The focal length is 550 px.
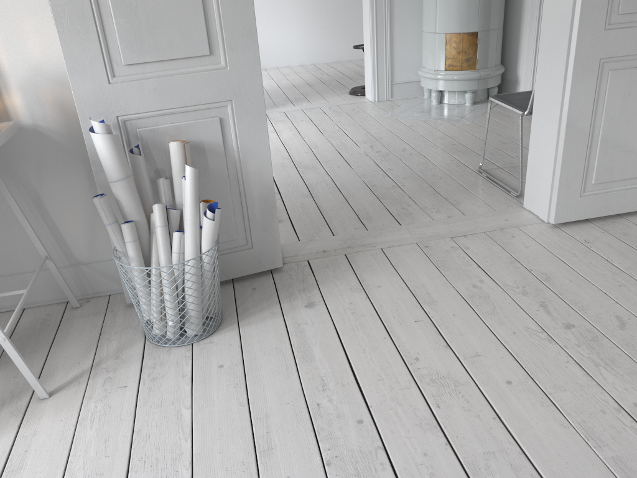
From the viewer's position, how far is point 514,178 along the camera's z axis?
3277mm

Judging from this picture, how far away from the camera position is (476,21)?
4.65m

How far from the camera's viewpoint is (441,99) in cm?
511

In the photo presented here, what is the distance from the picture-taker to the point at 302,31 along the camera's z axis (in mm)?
7640

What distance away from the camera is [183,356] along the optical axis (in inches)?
76.3

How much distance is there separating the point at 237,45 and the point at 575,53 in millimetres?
1394

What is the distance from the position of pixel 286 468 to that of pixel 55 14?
156cm

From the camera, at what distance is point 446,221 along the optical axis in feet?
9.17

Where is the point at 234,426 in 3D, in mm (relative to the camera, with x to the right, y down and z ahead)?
(-246, 557, 1622)

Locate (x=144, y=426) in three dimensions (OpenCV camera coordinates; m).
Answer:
(-0.52, 0.57, 1.65)

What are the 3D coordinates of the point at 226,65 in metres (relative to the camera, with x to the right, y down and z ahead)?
(-0.34, -0.63, 2.02)

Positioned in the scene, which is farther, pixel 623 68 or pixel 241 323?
pixel 623 68

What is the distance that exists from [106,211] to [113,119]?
0.33 metres

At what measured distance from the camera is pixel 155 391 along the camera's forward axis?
1786 mm

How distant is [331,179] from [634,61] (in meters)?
1.74

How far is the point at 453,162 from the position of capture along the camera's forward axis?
3605mm

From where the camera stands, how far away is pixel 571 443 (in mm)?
1481

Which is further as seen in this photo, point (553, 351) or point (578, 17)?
point (578, 17)

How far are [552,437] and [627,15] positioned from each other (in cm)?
177

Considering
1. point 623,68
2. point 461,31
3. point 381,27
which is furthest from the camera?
point 381,27

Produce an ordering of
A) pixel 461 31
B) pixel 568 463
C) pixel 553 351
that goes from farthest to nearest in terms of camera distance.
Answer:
pixel 461 31
pixel 553 351
pixel 568 463

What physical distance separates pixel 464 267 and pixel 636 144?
1019mm

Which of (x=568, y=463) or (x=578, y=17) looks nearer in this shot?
(x=568, y=463)
